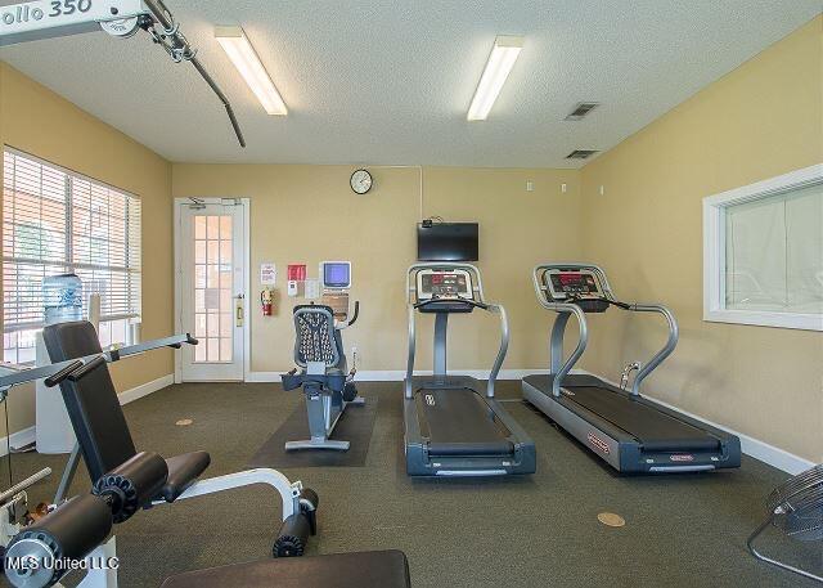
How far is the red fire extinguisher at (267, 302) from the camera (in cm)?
528.9
